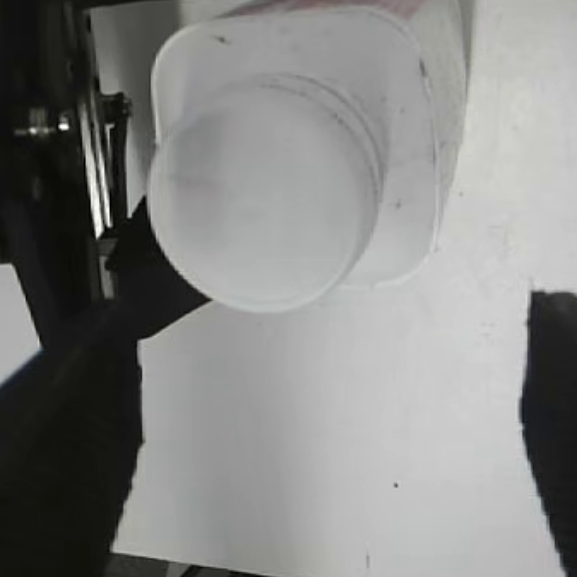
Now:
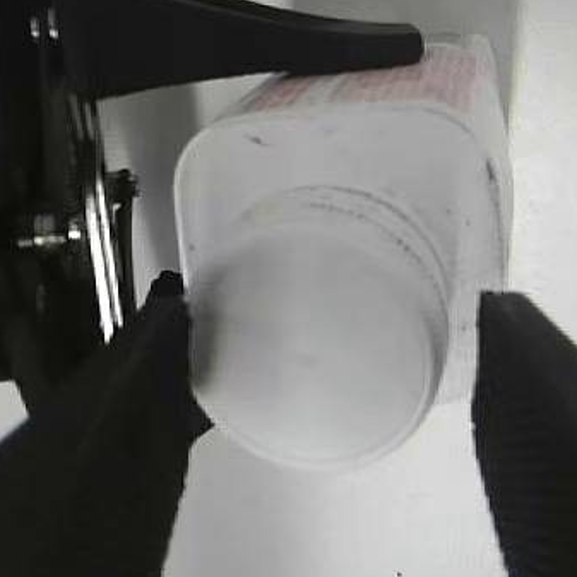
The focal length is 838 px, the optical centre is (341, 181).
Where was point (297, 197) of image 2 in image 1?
[251, 82]
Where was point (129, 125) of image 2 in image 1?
[127, 63]
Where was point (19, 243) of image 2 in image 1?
[15, 132]
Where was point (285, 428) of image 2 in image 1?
[234, 271]
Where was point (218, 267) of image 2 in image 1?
[178, 133]
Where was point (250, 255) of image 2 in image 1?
[205, 121]
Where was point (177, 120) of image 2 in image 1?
hidden
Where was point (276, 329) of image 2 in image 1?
[226, 183]
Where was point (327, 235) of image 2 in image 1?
[271, 106]
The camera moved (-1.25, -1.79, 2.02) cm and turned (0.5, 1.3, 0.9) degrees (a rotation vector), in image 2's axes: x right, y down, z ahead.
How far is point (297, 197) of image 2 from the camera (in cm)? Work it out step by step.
In image 1: (251, 82)
Lens distortion: small
Corrected for the turn = (251, 82) rotated by (-0.5, -1.3, -0.9) degrees = (230, 91)
Parallax in y = 91 − 197 = -106 px
Pixels from centre = 91 − 181 = -90 px
Depth = (focal length × move down − pixels from centre × move ahead) / parallax = (838 × (-1.79) − (-90) × 2.02) / (-106) = (-1500.02 − (-181.8)) / (-106) = -1318.22 / (-106) = 12.4 cm
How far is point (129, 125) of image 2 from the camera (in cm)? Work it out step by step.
In image 1: (127, 63)
Lens distortion: small
Corrected for the turn = (127, 63) rotated by (-0.5, -1.3, -0.9) degrees = (105, 73)
Parallax in y = 73 − 125 = -52 px
Pixels from centre = 73 − 181 = -108 px
Depth = (focal length × move down − pixels from centre × move ahead) / parallax = (838 × (-1.79) − (-108) × 2.02) / (-52) = (-1500.02 − (-218.16)) / (-52) = -1281.86 / (-52) = 24.7 cm
